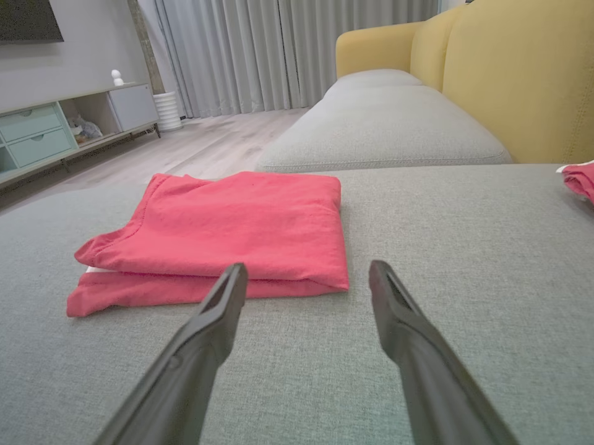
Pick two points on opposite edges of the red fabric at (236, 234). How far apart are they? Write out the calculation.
Actual size ~ 20.9 cm
Opposite edges: (79, 249), (341, 225)
Size in the image = sqrt((341 - 79)**2 + (249 - 225)**2) = 263 px
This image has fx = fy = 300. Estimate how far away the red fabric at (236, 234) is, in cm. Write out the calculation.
Depth = focal length * actual size / size in the image = 300 * 20.9 / 263 = 23.8 cm
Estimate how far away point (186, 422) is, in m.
0.061
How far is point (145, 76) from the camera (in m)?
3.171
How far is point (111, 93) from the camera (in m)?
2.364
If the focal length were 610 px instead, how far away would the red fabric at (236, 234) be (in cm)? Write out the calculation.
Depth = focal length * actual size / size in the image = 610 * 20.9 / 263 = 48.5 cm
